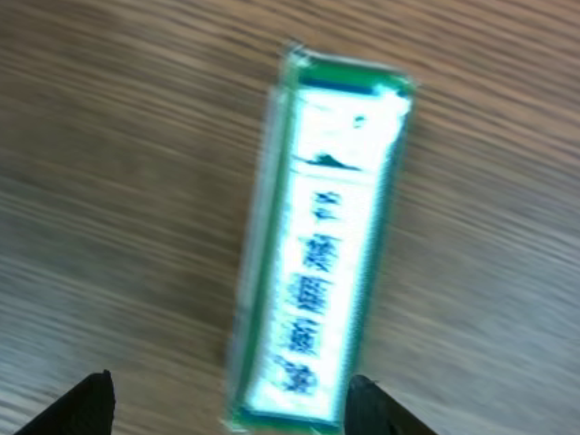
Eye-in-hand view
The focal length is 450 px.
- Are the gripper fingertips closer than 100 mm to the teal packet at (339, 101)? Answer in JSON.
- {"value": true}
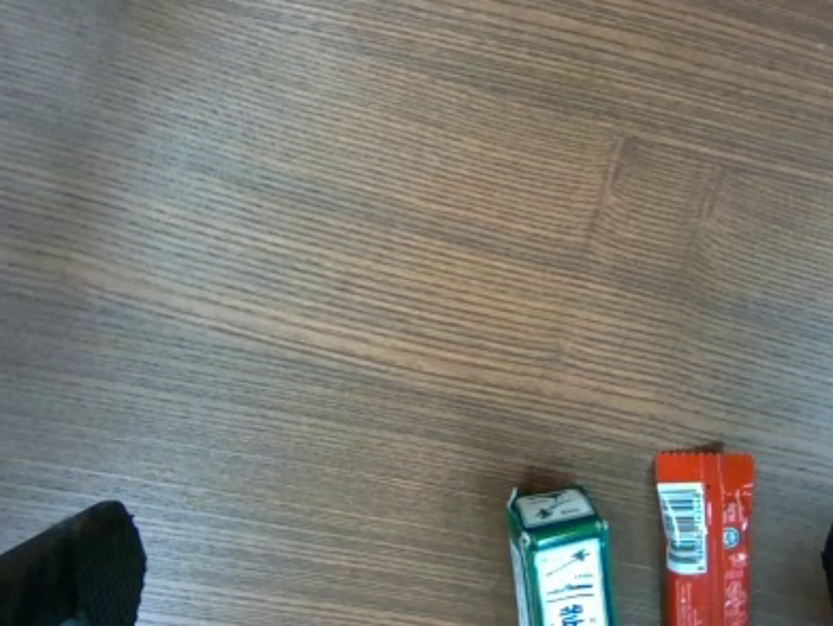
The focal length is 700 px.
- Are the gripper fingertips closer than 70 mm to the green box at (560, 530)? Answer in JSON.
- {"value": false}
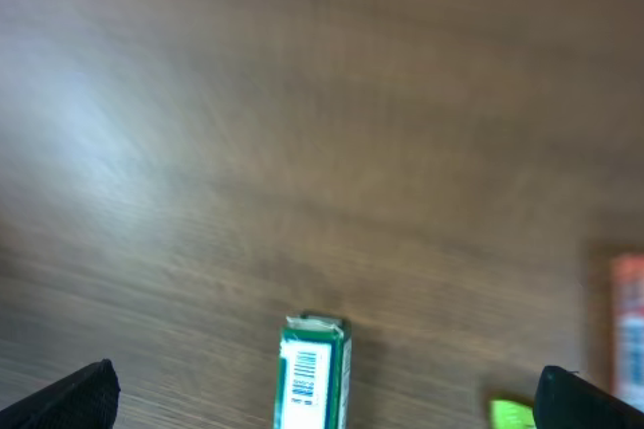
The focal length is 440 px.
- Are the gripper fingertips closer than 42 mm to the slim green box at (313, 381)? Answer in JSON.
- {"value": false}
